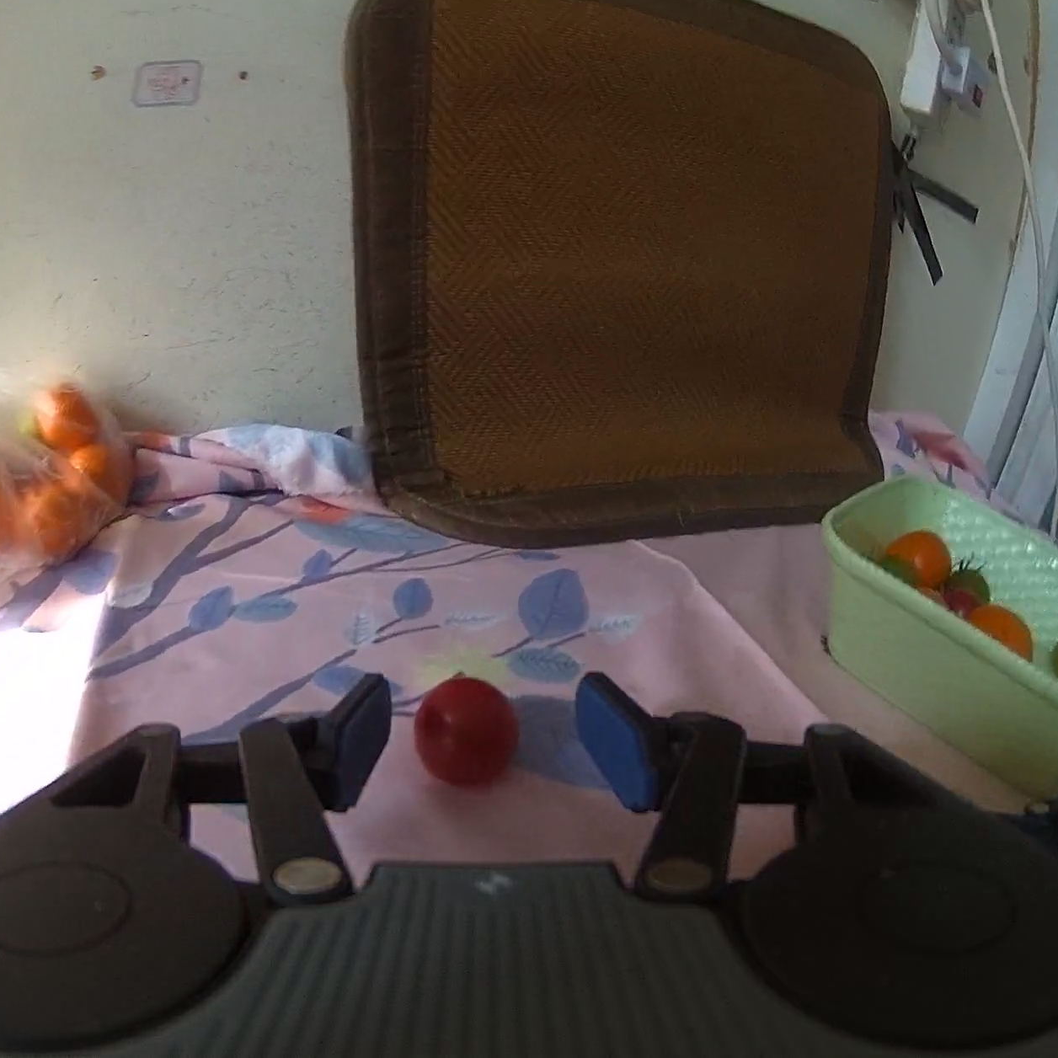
Going by the photo, to move the red fruit at 467,740 to where the pink flowered cloth at 242,619 is, would you go right or left? left
Does the red fruit at 467,740 span less than 47 mm in width? True or false? true
